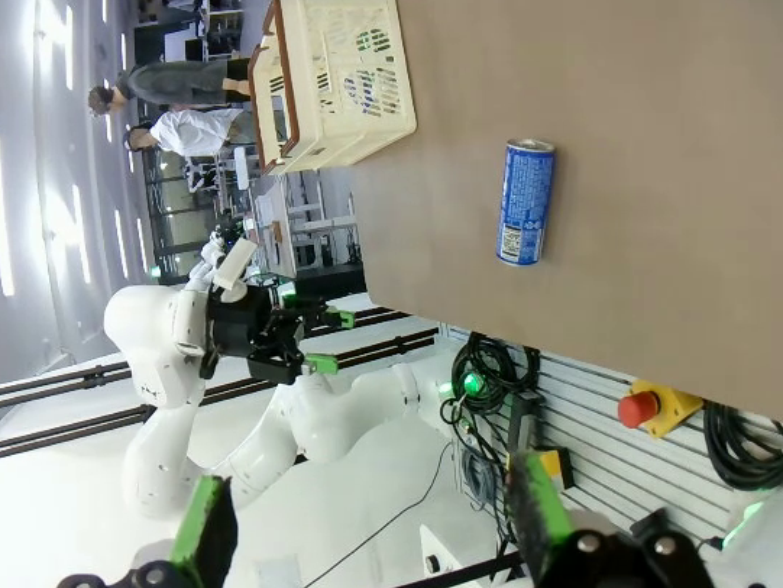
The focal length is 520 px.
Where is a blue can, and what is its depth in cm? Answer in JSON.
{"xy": [530, 158], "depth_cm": 50.0}
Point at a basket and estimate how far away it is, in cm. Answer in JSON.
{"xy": [327, 67], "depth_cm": 72.9}
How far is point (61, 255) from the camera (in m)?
4.02
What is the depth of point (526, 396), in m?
0.87
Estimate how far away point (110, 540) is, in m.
1.65
